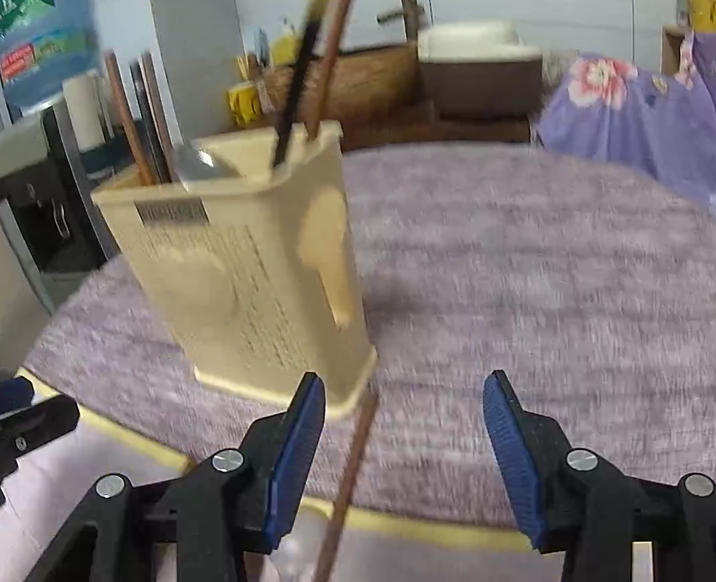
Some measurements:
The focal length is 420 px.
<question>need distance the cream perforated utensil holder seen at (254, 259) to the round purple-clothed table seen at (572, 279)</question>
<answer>approx. 24.9 cm</answer>
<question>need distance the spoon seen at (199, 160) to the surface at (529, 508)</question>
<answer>approx. 23.0 cm</answer>
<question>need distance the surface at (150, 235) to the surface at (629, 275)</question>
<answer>approx. 34.4 cm</answer>
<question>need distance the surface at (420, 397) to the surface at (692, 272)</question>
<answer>approx. 25.8 cm</answer>
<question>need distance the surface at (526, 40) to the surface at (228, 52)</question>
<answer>approx. 87.0 cm</answer>
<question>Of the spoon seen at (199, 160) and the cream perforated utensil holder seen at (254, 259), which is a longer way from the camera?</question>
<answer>the spoon</answer>
